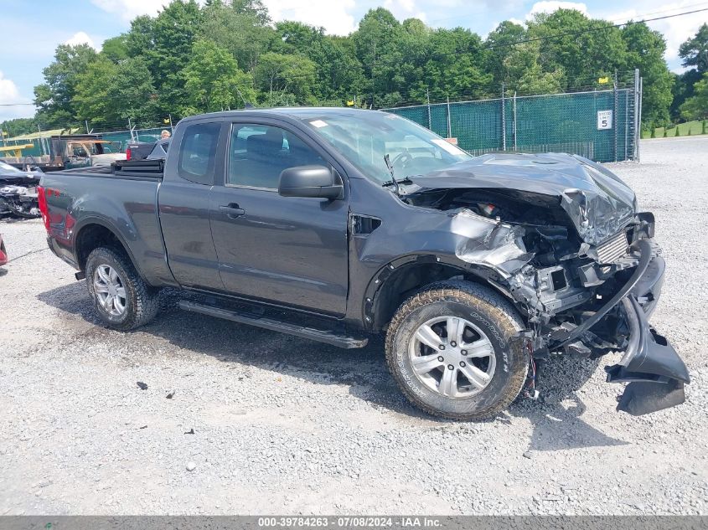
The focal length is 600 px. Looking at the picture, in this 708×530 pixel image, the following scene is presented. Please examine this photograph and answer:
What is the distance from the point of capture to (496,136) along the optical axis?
21047 mm

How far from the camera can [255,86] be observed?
57344 millimetres

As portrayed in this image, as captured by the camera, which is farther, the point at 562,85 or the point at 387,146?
the point at 562,85

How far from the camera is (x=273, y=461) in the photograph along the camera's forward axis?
11.5ft

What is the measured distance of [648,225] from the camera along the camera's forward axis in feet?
14.7

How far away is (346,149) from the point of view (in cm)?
436

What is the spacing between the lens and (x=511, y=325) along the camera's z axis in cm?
357

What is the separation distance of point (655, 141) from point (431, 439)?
45.6 meters

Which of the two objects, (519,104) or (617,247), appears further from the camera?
(519,104)

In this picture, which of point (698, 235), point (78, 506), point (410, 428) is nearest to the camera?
point (78, 506)

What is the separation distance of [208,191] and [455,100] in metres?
57.0

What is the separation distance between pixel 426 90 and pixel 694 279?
54954 millimetres

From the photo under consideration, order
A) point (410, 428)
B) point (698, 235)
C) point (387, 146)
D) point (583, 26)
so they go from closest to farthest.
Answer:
point (410, 428) < point (387, 146) < point (698, 235) < point (583, 26)

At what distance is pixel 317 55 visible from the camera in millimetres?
66375

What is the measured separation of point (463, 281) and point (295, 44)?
7539 cm

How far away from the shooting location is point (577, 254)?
12.1ft

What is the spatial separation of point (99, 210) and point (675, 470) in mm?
5040

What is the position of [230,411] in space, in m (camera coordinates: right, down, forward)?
(-0.85, 1.01, 4.17)

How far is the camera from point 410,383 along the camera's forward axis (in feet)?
12.7

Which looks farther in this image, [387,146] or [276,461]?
[387,146]

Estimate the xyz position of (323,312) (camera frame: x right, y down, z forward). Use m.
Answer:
(-0.22, 0.35, 4.41)

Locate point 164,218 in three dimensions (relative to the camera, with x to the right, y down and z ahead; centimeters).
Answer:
(-162, -40, 516)

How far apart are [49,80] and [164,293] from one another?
83222 mm
